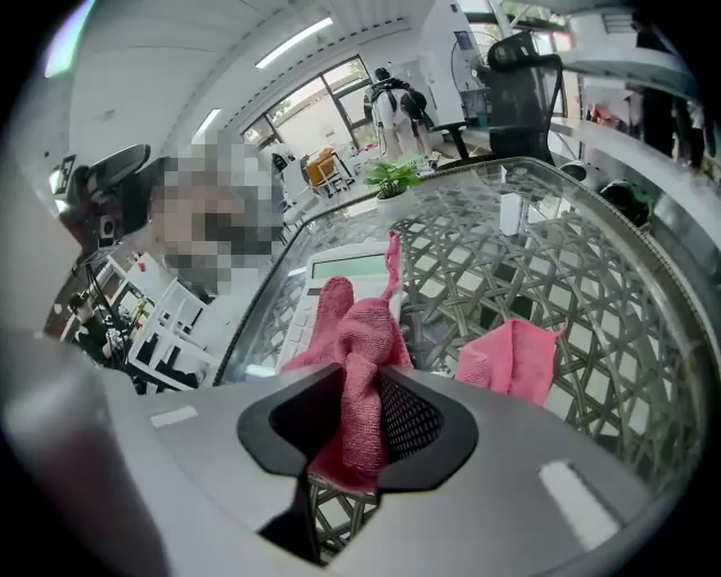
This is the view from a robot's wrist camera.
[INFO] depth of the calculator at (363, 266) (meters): 0.165
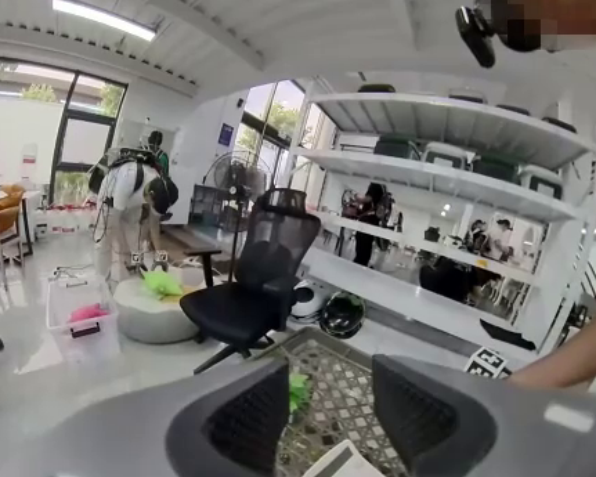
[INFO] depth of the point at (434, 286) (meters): 1.853
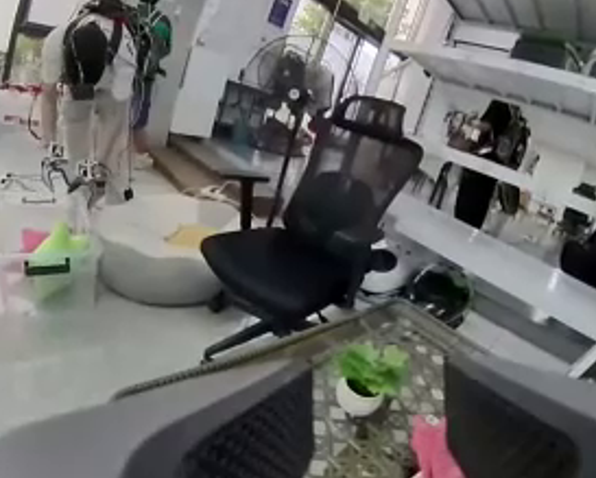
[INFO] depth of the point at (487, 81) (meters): 1.329
